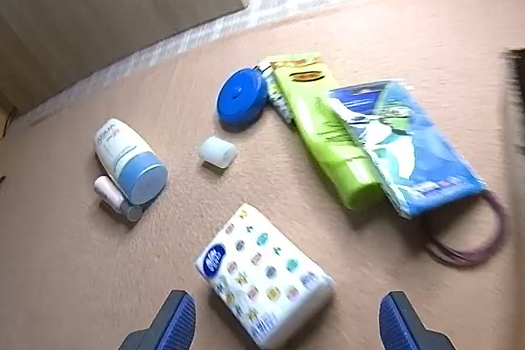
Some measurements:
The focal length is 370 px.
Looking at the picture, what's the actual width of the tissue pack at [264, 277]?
53 mm
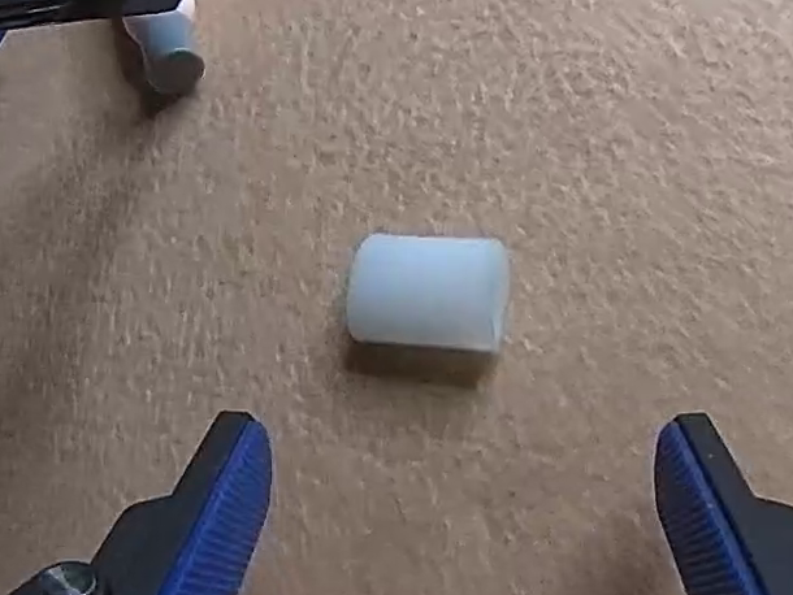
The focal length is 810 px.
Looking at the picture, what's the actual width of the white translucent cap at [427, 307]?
21 mm
